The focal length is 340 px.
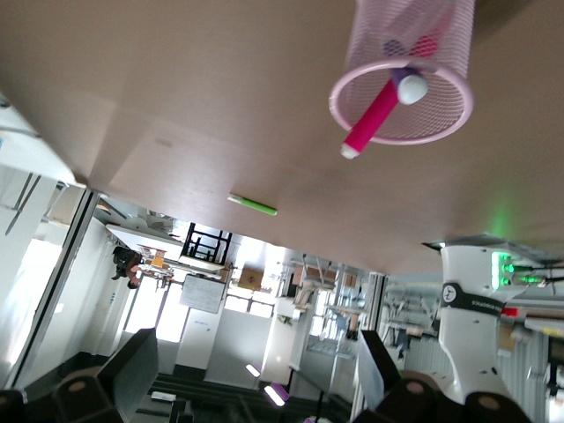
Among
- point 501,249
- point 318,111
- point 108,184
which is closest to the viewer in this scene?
point 318,111

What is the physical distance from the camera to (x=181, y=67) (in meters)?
0.395

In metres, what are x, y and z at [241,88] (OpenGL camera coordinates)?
(-0.051, 0.150, -0.409)

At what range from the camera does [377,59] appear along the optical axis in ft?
0.657

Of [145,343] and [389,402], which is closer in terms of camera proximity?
[389,402]

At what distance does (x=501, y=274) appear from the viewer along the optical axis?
2.378 feet

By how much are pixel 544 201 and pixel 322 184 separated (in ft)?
1.139

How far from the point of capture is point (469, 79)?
313 mm

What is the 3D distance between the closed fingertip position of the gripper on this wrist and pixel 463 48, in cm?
20.6

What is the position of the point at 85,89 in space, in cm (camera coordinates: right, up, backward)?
(-29.2, 18.2, -49.8)

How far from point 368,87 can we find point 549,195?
1.299 ft

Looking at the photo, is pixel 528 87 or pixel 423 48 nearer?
pixel 423 48

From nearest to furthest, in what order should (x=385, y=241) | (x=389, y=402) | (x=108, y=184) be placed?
(x=389, y=402) < (x=385, y=241) < (x=108, y=184)

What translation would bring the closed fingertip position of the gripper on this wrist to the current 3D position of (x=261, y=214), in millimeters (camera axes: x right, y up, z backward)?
(-53, 55, -792)

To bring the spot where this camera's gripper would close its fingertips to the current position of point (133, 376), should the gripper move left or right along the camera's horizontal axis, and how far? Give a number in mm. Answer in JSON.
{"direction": "left", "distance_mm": 44}

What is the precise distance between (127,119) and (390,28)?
0.486 m

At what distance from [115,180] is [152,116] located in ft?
1.690

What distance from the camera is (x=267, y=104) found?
42.8 cm

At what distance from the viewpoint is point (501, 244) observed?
720 millimetres

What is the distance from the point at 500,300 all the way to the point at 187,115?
73.1cm

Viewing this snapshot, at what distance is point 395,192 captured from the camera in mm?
600

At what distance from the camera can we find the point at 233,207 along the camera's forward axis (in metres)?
0.949

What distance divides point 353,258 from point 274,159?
775mm

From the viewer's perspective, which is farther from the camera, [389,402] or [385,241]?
[385,241]

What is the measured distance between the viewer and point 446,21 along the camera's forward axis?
207mm

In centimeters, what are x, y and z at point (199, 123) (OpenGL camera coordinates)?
(-12.9, 13.6, -51.9)

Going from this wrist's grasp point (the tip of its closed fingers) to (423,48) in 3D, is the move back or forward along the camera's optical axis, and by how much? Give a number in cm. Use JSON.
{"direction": "forward", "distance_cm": 3.4}
